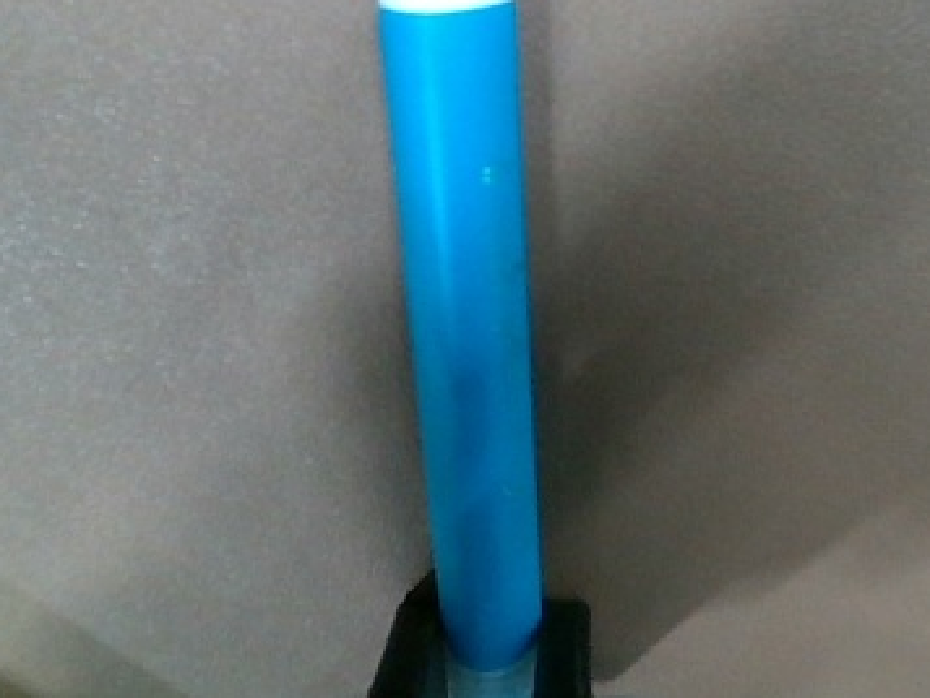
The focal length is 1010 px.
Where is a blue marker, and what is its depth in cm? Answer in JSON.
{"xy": [462, 337], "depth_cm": 12.3}
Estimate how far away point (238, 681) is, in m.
0.17
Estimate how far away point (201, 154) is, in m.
0.13
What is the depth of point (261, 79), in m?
0.13
